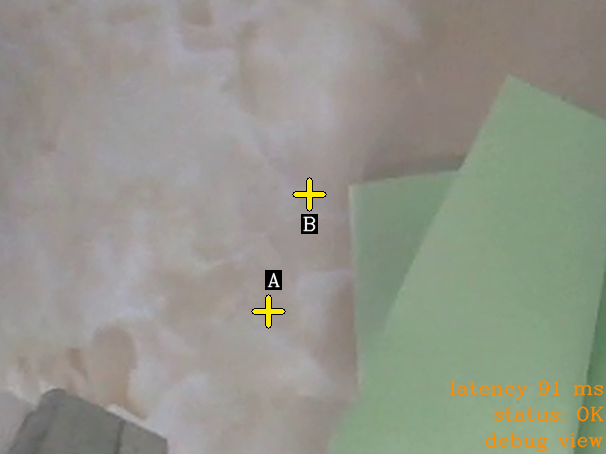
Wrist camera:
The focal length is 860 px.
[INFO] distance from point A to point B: 31 mm
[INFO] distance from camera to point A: 206 mm
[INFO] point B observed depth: 196 mm
